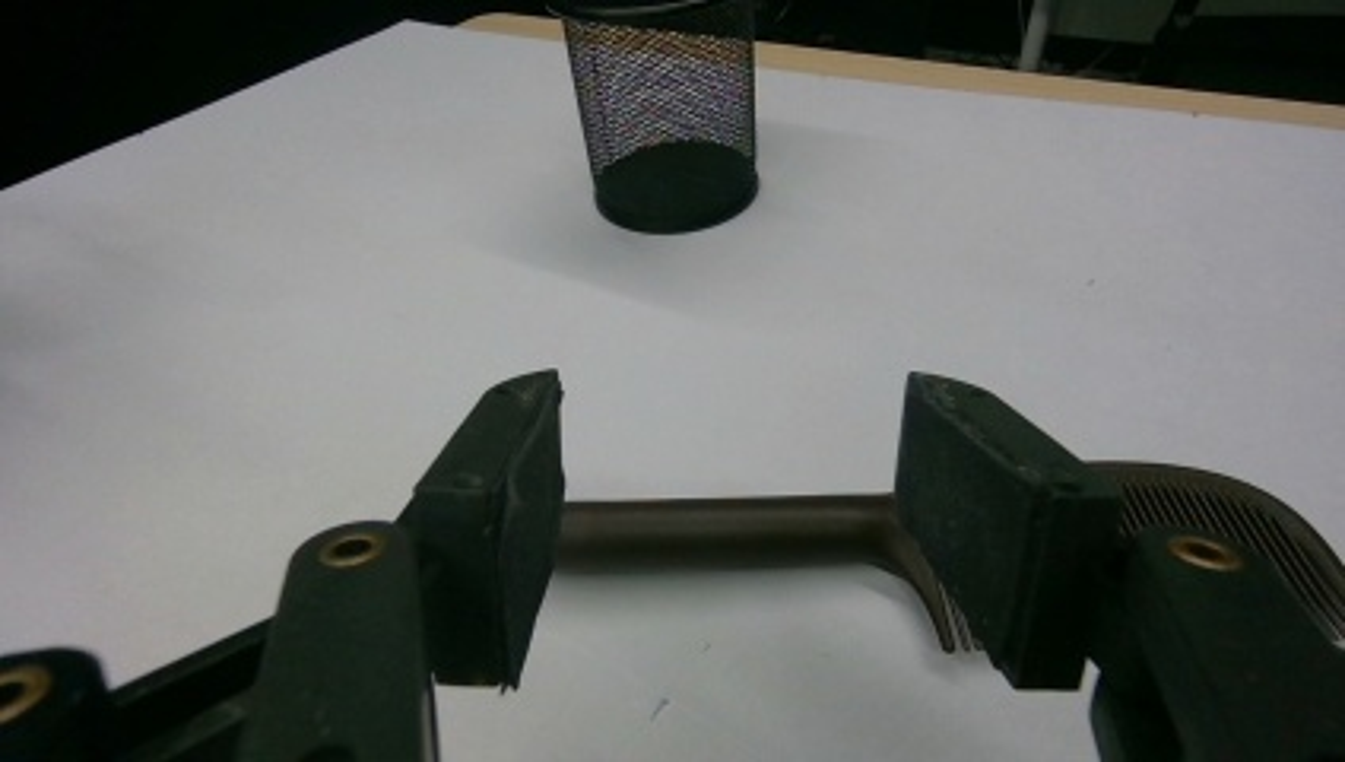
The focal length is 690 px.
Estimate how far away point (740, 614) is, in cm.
18.6
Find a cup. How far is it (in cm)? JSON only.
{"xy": [667, 119], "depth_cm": 28.6}
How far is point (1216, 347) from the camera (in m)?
0.238
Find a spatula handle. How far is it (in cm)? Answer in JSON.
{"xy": [715, 528], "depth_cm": 18.6}
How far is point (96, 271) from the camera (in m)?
0.349
